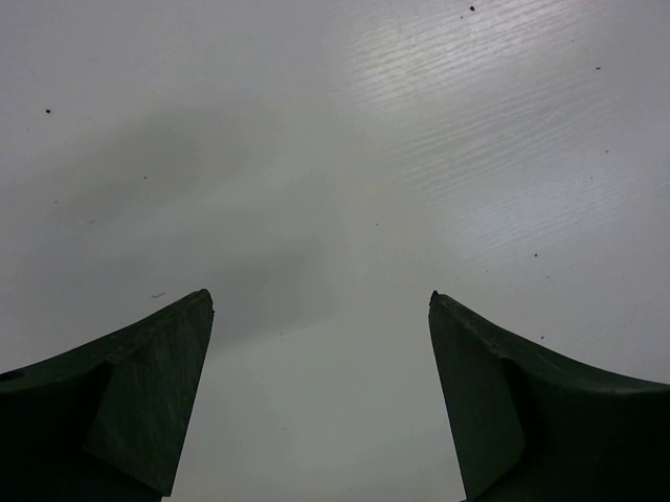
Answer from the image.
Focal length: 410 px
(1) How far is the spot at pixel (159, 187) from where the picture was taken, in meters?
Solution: roughly 0.253 m
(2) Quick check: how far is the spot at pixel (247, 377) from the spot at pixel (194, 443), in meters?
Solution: roughly 0.076 m
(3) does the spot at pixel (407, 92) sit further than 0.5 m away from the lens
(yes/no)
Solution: no
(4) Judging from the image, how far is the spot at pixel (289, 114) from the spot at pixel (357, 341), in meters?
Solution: roughly 0.164 m
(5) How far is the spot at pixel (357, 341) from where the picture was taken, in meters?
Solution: roughly 0.301 m
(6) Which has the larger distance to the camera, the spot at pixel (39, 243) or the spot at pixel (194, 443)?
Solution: the spot at pixel (194, 443)
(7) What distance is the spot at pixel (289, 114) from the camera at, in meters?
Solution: roughly 0.245 m
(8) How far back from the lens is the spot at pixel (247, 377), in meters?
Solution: roughly 0.304 m
